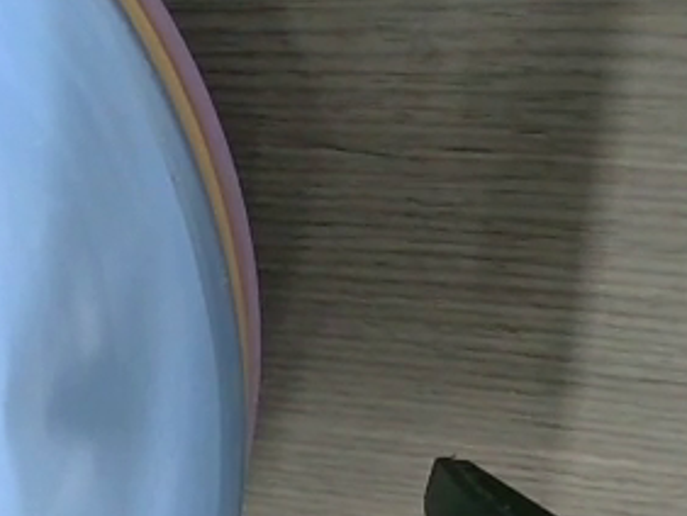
(1) depth of pixel [568, 183]
Solution: Looks like 16.1 centimeters.
(2) Give me the depth of the tabletop at [600, 71].
Solution: Roughly 15.6 centimeters from the viewpoint.
(3) What depth would a depth sensor at the camera report for pixel [420, 395]?
Solution: Around 17.4 centimeters.
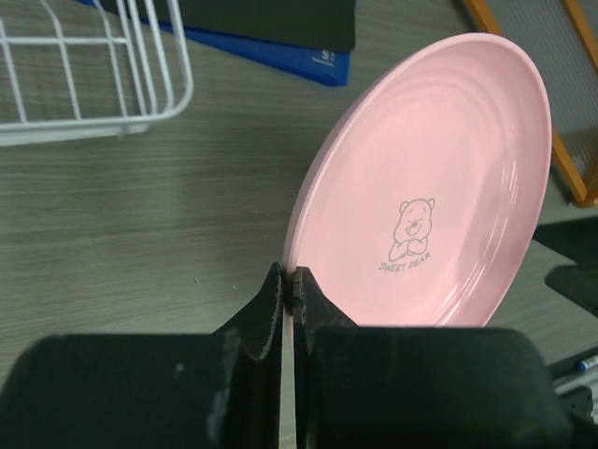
(4) depth of pixel [82, 201]
Solution: Looks like 26.2 centimeters.
(5) Give me the depth of pixel [175, 266].
Solution: Roughly 29.0 centimeters from the viewpoint.
(6) What depth would a depth sensor at the camera report for the pink plate at [430, 196]?
Solution: Around 20.7 centimeters.
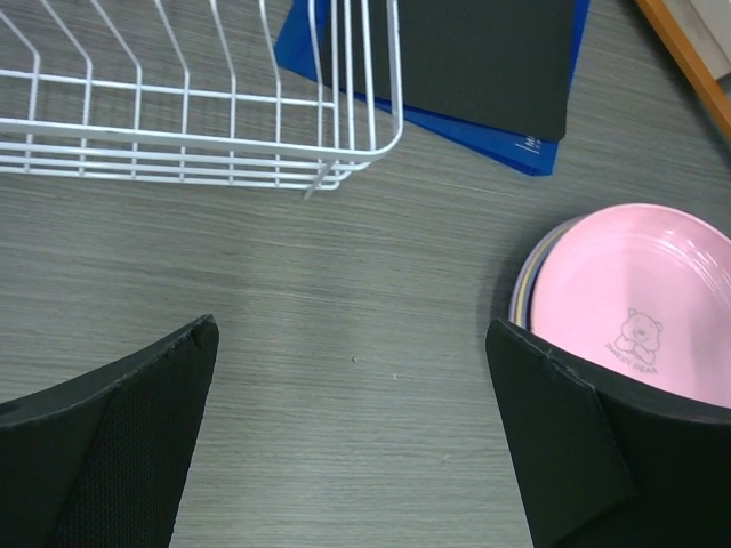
(7) depth of pixel [337, 259]
Solution: Looks like 32.8 centimeters.
(8) Give me the depth of the blue folder at [521, 143].
Solution: Roughly 37.3 centimeters from the viewpoint.
(9) What depth would a depth sensor at the camera report for pixel [290, 195]?
Solution: Around 32.7 centimeters.
